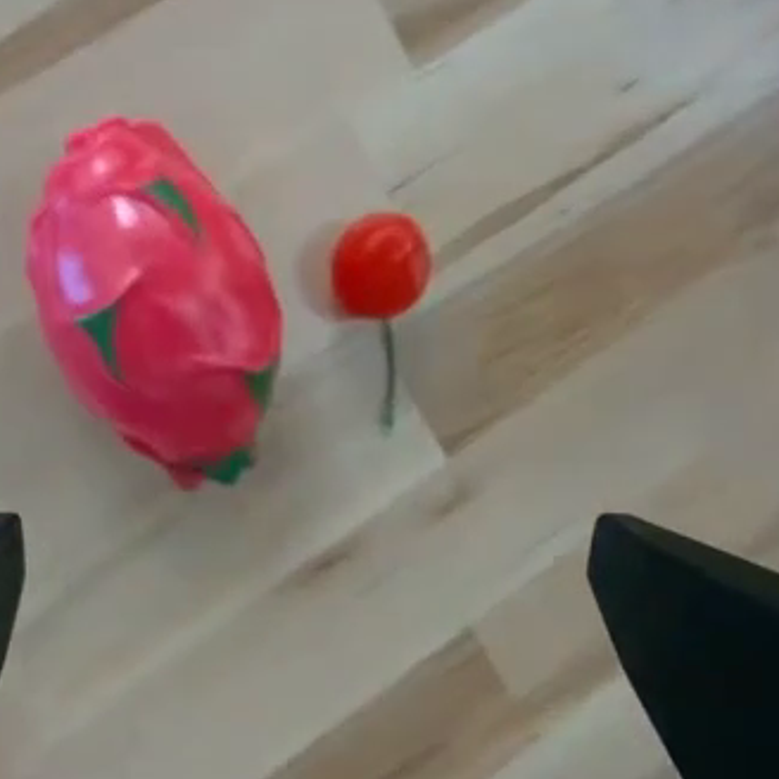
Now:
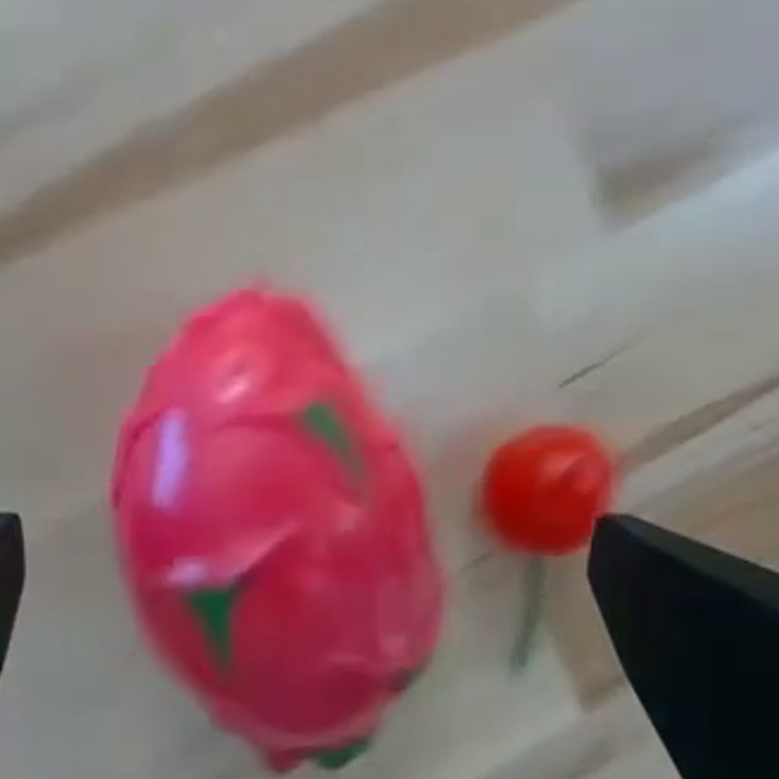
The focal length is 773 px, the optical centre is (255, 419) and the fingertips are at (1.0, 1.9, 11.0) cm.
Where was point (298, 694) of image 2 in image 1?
[177, 401]
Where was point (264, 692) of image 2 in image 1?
[151, 392]
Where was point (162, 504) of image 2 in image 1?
[58, 261]
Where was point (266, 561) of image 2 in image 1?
[134, 288]
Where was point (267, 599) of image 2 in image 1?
[139, 318]
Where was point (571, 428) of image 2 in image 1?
[390, 213]
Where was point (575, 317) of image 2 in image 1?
[393, 135]
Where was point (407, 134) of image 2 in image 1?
[237, 2]
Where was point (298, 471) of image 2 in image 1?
[149, 223]
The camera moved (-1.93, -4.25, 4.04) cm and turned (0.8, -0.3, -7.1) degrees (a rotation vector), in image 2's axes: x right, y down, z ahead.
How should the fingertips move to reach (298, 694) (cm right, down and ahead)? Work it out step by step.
Match in image 1: (177, 401)
Lens distortion: small
With the camera's turn undone = (177, 401) rotated by (-0.8, 0.3, 7.1) degrees = (183, 403)
Disparity in y = 403 - 694 = -291 px
Pixels from centre = 403 - 419 = -16 px
Depth = (focal length * move down - pixels from centre * move ahead) / disparity = (773 * (-4.25) - (-16) * 4.04) / (-291) = (-3285.25 - (-64.64)) / (-291) = -3220.61 / (-291) = 11.1 cm
Right of the camera = (x - centre x) * depth / focal length = (298 - 255) * 11.1 / 773 = 0.6 cm
Down from the camera = (y - centre y) * depth / focal length = (694 - 419) * 11.1 / 773 = 3.9 cm
From the fingertips = (right, down, depth) - fingertips = (0.6, 3.9, 11.1) - (1.0, 1.9, 11.0) = (-0.4, 2.0, 0.1) cm
Would closing now pinch that exact spot? no
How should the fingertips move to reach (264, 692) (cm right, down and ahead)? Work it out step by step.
Match in image 1: (151, 392)
Lens distortion: small
With the camera's turn undone = (151, 392) rotated by (-0.8, 0.3, 7.1) degrees = (159, 390)
Disparity in y = 390 - 692 = -302 px
Pixels from centre = 390 - 419 = -29 px
Depth = (focal length * move down - pixels from centre * move ahead) / disparity = (773 * (-4.25) - (-29) * 4.04) / (-302) = (-3285.25 - (-117.16)) / (-302) = -3168.09 / (-302) = 10.5 cm
Right of the camera = (x - centre x) * depth / focal length = (264 - 255) * 10.5 / 773 = 0.1 cm
Down from the camera = (y - centre y) * depth / focal length = (692 - 419) * 10.5 / 773 = 3.7 cm
From the fingertips = (right, down, depth) - fingertips = (0.1, 3.7, 10.5) - (1.0, 1.9, 11.0) = (-0.9, 1.8, -0.5) cm
Would closing now pinch that exact spot? maybe
